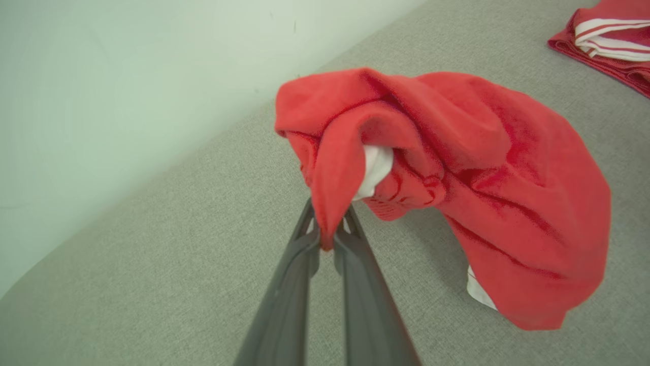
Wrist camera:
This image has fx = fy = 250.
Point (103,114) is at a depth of 0.367 m.
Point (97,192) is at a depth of 0.439 m.
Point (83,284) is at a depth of 0.258 m.
